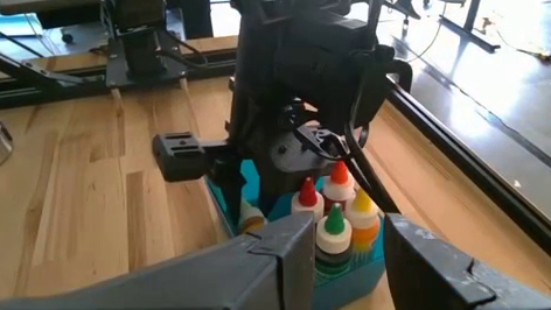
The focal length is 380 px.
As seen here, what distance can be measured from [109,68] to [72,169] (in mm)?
234

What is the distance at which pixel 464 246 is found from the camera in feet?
1.239

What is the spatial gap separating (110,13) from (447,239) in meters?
0.553

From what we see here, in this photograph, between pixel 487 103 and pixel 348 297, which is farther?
pixel 487 103

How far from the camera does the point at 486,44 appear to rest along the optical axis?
278.3 centimetres

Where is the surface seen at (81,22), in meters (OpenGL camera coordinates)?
(-0.423, 0.291, -0.880)

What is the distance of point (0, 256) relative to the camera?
1.317 feet

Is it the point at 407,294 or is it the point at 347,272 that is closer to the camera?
the point at 407,294

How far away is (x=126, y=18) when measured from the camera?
57.8 cm

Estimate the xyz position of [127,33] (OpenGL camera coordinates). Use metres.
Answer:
(-0.228, 0.190, -0.618)

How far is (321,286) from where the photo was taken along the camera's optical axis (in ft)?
0.944

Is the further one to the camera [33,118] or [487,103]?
[487,103]

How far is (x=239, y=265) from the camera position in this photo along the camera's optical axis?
6.3cm

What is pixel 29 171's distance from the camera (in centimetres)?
50.3

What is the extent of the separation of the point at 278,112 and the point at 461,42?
310.0 centimetres

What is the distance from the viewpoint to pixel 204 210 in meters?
0.439

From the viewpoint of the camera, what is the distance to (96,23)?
891mm

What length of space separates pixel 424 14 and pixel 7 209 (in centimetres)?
352.2

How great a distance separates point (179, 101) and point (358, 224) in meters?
0.420

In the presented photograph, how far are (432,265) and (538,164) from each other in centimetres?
208.5

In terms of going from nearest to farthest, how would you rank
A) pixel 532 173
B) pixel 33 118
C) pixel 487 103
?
pixel 33 118
pixel 532 173
pixel 487 103

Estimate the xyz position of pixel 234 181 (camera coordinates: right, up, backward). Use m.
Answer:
(-0.036, -0.024, -0.343)

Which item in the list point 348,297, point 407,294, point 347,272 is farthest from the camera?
point 348,297
